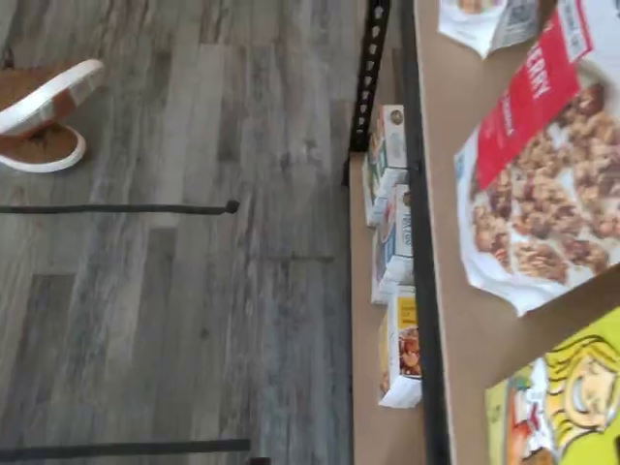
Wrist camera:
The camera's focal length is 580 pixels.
From the lens, the spot at pixel (230,189) is about 49 in away.
Measured point to point, the spot at pixel (157,190) and the spot at pixel (230,189) are 6 in apart.
The spot at pixel (333,144) lies at roughly 51 in from the camera.
